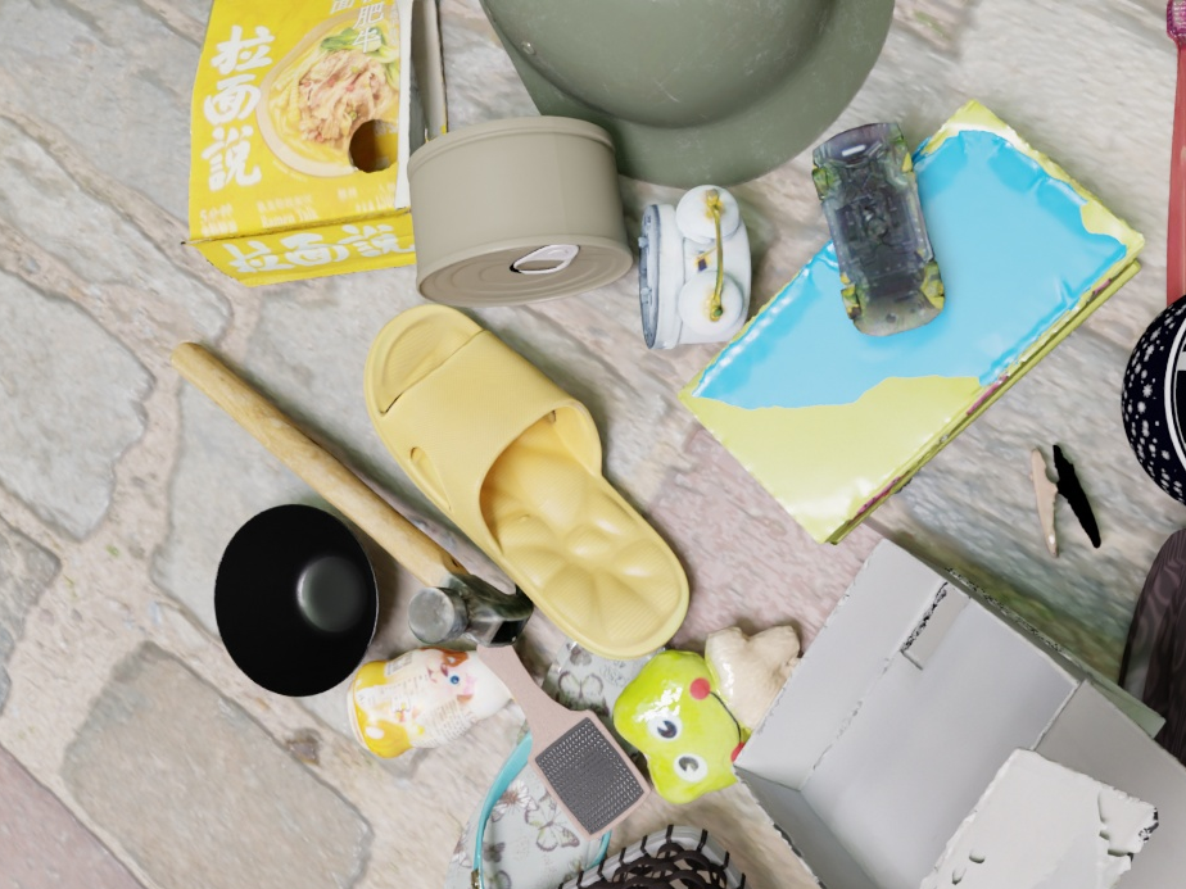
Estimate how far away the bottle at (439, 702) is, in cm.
74.1
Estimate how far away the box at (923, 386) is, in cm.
63.6
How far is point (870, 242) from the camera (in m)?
0.573
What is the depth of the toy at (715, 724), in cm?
67.6
